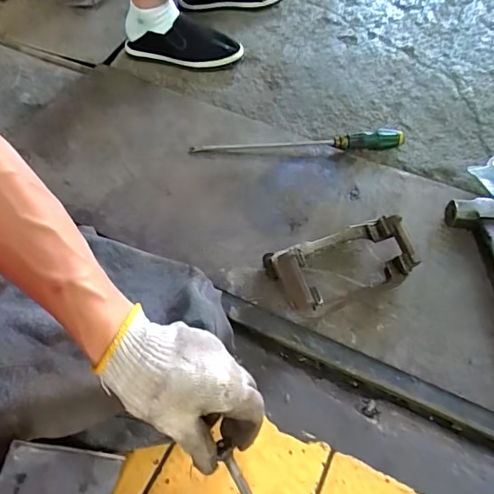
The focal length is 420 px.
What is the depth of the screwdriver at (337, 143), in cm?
75.1
